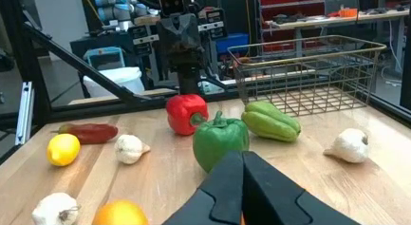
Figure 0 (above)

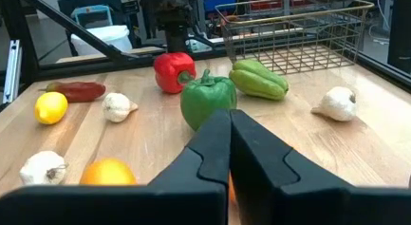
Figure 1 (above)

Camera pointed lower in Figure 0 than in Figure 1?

no

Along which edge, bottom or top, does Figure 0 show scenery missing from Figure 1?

top

